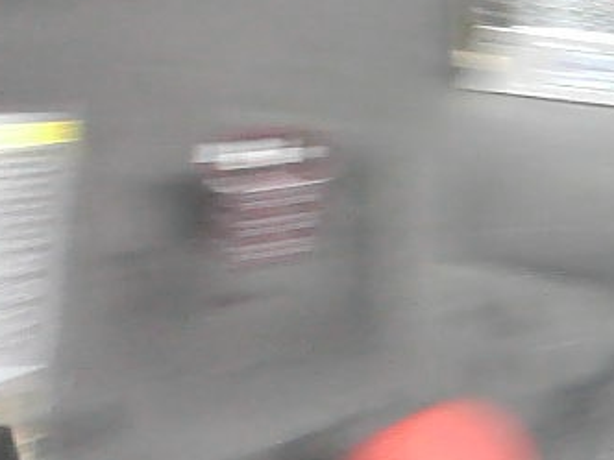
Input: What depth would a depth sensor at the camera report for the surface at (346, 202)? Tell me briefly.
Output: The surface at (346, 202) sits about 38.1 cm away.
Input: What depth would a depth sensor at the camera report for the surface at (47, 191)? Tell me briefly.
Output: The surface at (47, 191) sits about 36.8 cm away.
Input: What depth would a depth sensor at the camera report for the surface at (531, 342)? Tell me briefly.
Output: The surface at (531, 342) sits about 35.1 cm away.
